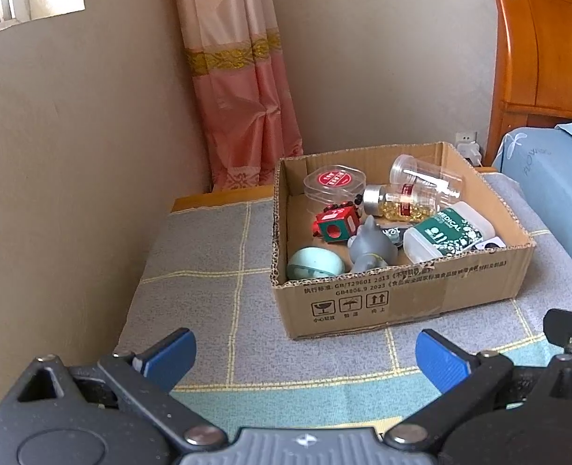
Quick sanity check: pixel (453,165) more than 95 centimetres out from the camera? nope
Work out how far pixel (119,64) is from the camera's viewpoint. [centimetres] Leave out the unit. 47.8
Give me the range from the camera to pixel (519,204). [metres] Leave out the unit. 0.433
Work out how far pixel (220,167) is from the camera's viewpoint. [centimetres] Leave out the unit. 91.0
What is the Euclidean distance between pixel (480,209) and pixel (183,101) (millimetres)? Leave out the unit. 672
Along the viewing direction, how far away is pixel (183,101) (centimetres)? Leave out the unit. 75.9
